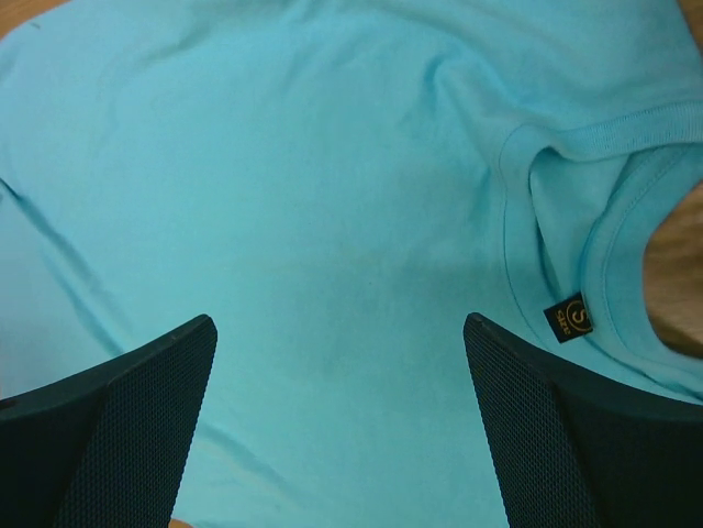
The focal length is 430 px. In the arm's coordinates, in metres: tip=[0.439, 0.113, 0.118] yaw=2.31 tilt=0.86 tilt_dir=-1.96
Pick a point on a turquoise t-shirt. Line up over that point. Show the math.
Turquoise t-shirt: pixel (333, 176)
Going straight down, the gripper lands at: (424, 281)
Offset right in the image ≈ -0.054 m
Offset up in the image ≈ 0.059 m
Image right, in the arm's axes = (cos(yaw), sin(yaw)) = (cos(2.31), sin(2.31)) = (-0.674, 0.739)
Image up, in the arm's axes = (-sin(yaw), cos(yaw)) = (-0.739, -0.674)
Move = offset right × image right + offset up × image up = -0.054 × (-0.674, 0.739) + 0.059 × (-0.739, -0.674) = (-0.007, -0.080) m
Target = tip + move = (0.439, 0.113) + (-0.007, -0.080) = (0.432, 0.033) m
Length of the move = √((-0.007)² + (-0.080)²) = 0.080 m
Lined up to begin with (within 0.02 m)? 0.080 ≥ 0.02, so no
